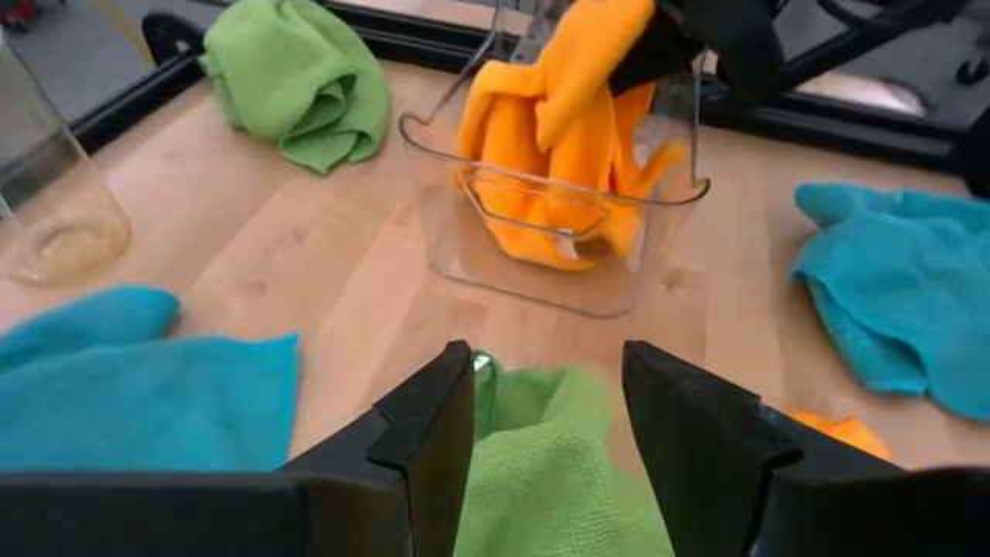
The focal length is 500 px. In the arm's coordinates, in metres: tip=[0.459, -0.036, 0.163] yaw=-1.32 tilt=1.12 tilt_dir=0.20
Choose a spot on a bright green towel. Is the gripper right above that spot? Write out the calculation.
Bright green towel: pixel (565, 463)
Where the gripper would land: (504, 511)
Gap right in the image ≈ 0.021 m
Gap up in the image ≈ 0.013 m
Image right, in the arm's axes = (cos(yaw), sin(yaw)) = (cos(-1.32), sin(-1.32)) = (0.248, -0.969)
Image up, in the arm's axes = (-sin(yaw), cos(yaw)) = (0.969, 0.248)
Move = gap right × image right + gap up × image up = 0.021 × (0.248, -0.969) + 0.013 × (0.969, 0.248) = (0.018, -0.017) m
Goal = tip + move = (0.459, -0.036) + (0.018, -0.017) = (0.477, -0.053) m
Length of the move = √(0.018² + (-0.017)²) = 0.025 m
Lined up (within 0.02 m)? 0.025 ≥ 0.02, so no
